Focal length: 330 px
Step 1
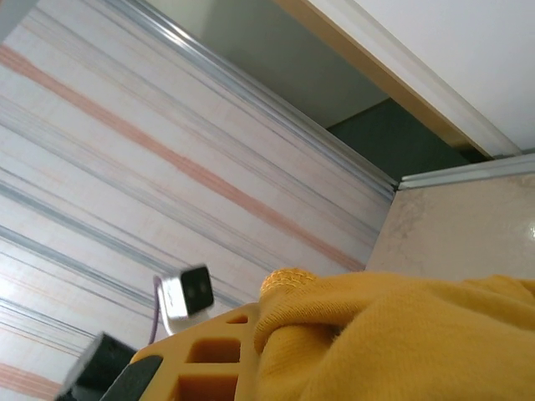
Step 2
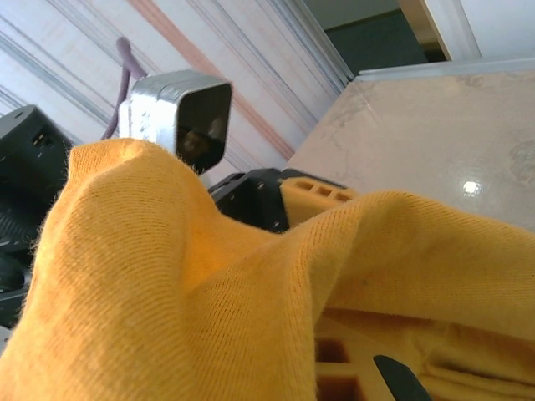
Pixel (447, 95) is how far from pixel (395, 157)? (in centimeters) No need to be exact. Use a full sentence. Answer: The distance from pixel (395, 157) to pixel (447, 95) is 14 cm.
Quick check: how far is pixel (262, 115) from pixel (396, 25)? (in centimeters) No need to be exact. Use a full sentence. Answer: The straight-line distance between pixel (262, 115) and pixel (396, 25) is 218 cm.
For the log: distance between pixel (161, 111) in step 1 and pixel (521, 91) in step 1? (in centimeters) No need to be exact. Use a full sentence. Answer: The distance separating pixel (161, 111) in step 1 and pixel (521, 91) in step 1 is roughly 70 cm.
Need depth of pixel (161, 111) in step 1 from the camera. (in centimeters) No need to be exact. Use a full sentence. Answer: Pixel (161, 111) in step 1 is at a depth of 74 cm.
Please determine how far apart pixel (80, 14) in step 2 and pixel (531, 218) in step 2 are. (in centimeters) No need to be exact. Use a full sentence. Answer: The distance of pixel (80, 14) in step 2 from pixel (531, 218) in step 2 is about 77 cm.
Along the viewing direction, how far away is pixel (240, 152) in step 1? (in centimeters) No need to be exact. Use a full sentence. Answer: In camera coordinates, pixel (240, 152) in step 1 has a depth of 80 cm.
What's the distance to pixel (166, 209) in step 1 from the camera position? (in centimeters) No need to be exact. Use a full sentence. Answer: Looking through the camera, pixel (166, 209) in step 1 is about 74 cm away.
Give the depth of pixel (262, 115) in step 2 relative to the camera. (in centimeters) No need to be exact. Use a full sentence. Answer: As far as I can tell, pixel (262, 115) in step 2 is 81 cm from the camera.
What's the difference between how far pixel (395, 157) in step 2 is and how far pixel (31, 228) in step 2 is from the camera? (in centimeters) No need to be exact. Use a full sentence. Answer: From the viewpoint, pixel (395, 157) in step 2 is farther than pixel (31, 228) in step 2 by approximately 40 cm.
